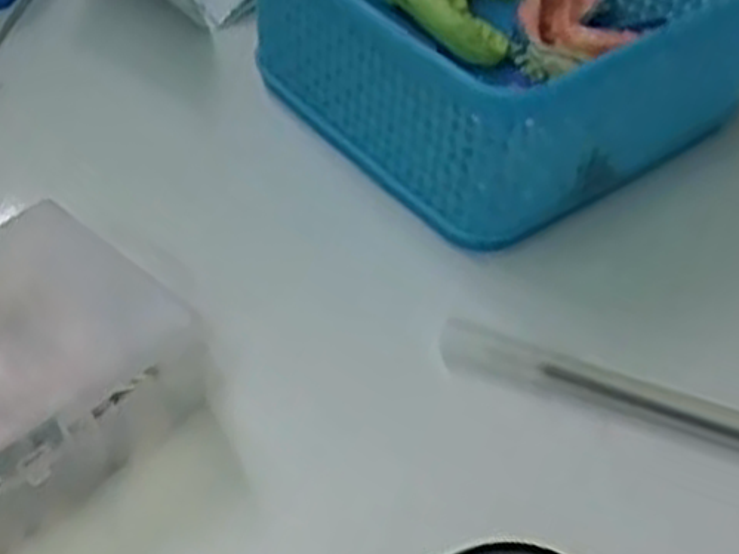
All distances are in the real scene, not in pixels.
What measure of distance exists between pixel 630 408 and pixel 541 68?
129 millimetres

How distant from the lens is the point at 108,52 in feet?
1.421

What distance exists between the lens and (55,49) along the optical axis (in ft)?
1.433

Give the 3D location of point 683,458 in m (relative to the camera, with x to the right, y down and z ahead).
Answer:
(0.083, 0.049, 0.334)

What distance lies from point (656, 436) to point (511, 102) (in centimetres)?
9.9

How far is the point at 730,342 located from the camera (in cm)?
44.2

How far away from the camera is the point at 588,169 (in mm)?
378

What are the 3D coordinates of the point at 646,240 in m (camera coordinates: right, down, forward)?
(0.092, -0.013, 0.417)

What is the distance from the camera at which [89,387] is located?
0.973ft

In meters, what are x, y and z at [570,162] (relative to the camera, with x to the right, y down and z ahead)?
(0.060, -0.035, 0.368)

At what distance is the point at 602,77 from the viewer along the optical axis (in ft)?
1.114

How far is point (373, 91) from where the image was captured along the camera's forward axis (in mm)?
371

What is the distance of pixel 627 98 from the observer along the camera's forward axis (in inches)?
14.11

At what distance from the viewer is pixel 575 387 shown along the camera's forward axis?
33.8 centimetres
